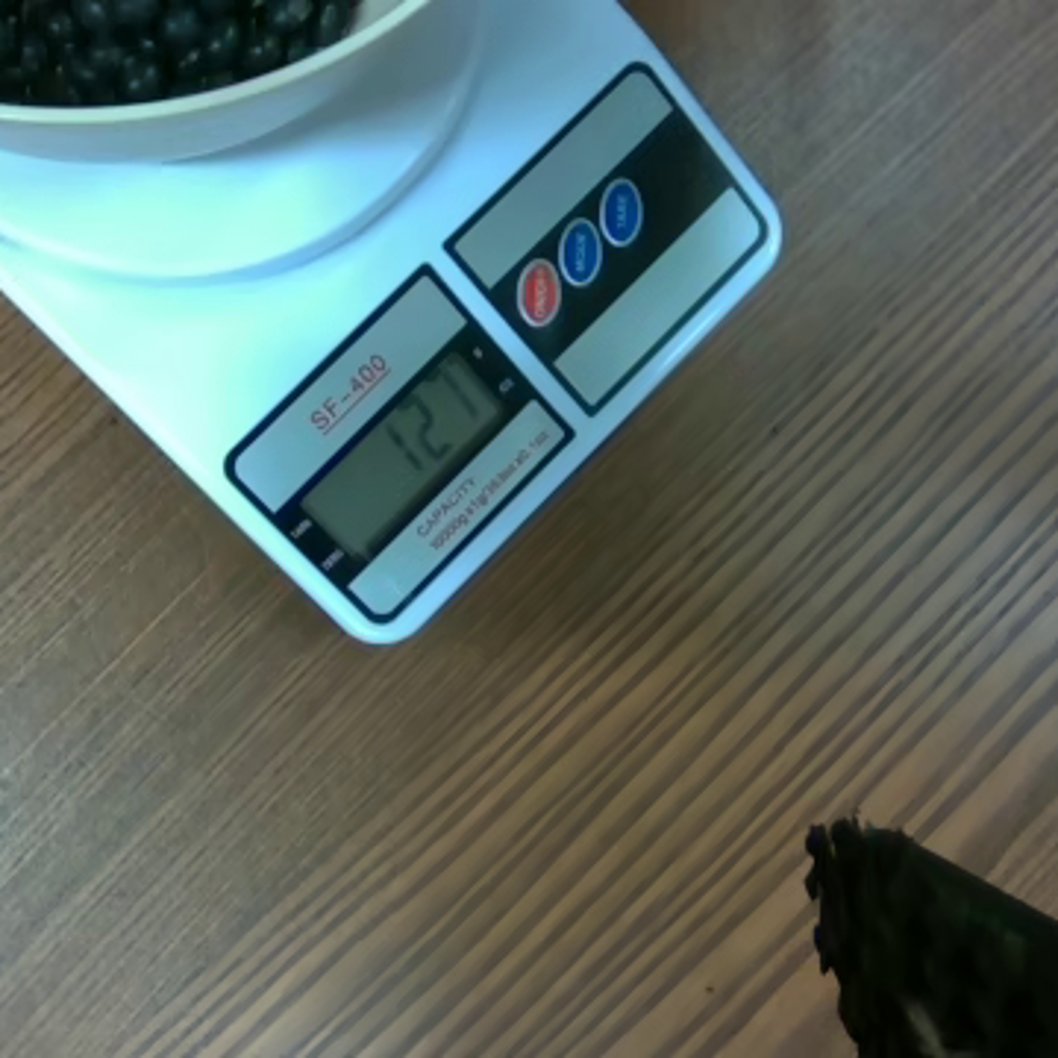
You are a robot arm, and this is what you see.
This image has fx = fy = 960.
how far away is the display near (439, 424) from the scale near (380, 304)
(Unit: centimeters)
3.1cm
Is the display near (439, 424) more than 4cm wide, edge to edge? Answer yes or no.
no
quick check: the display near (439, 424) or the bowl near (192, 127) closer to cam?
the bowl
From the image, estimate how long the display near (439, 424) really is. (Unit: centimeters)
5.0cm
